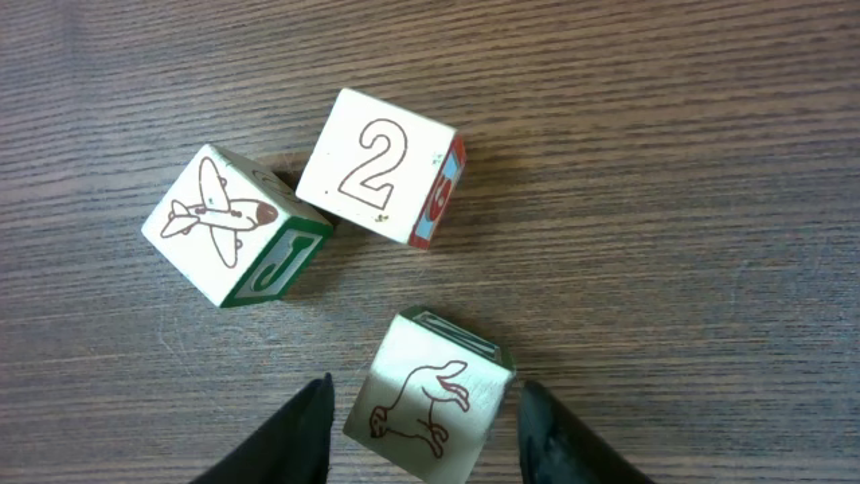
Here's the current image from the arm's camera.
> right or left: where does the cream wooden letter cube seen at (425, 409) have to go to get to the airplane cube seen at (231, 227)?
left
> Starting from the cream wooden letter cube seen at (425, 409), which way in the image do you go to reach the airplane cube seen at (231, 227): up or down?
up
